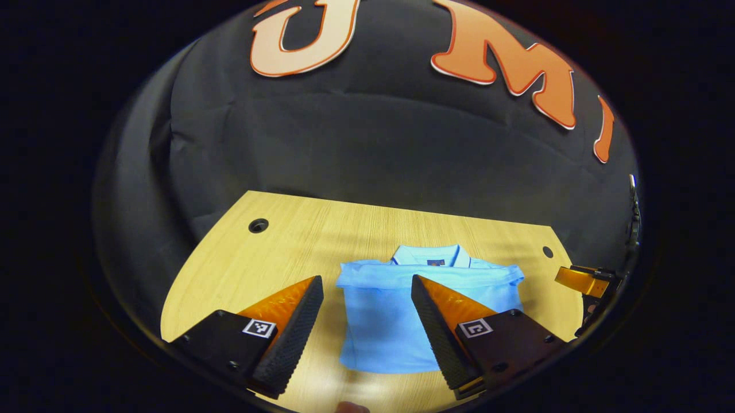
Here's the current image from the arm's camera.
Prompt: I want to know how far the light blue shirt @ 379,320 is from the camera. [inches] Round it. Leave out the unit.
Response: 10

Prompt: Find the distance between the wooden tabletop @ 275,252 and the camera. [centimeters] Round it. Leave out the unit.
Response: 35

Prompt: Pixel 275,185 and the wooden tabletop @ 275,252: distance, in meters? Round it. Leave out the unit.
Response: 0.25

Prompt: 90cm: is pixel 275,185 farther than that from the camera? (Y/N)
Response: N.

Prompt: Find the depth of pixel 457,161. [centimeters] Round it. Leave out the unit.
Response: 37

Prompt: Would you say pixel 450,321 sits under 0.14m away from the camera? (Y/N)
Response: Y.

